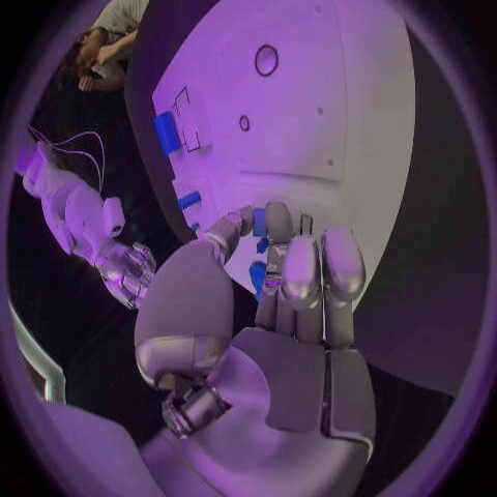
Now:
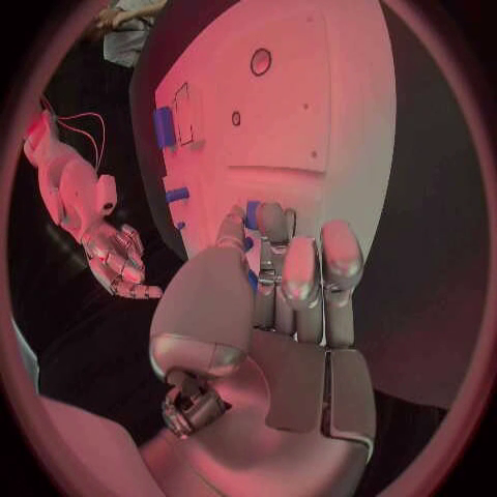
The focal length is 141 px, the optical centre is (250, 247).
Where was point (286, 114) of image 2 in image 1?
[299, 118]
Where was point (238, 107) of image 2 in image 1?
[246, 110]
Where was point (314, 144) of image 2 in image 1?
[330, 151]
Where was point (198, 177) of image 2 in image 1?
[209, 181]
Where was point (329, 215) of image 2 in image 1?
[347, 222]
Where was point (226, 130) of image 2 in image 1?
[234, 135]
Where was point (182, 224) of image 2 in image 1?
[197, 225]
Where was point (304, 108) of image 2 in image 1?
[318, 113]
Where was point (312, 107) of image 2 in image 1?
[326, 111]
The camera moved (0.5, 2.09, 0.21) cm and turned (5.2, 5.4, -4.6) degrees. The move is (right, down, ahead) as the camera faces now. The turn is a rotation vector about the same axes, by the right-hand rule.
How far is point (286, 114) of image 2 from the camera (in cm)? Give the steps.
In image 1: (299, 118)
Lens distortion: too large to triangulate
Depth ≈ 9.5 cm
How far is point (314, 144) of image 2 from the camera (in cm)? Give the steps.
In image 1: (330, 151)
Lens distortion: too large to triangulate
Depth ≈ 9.2 cm
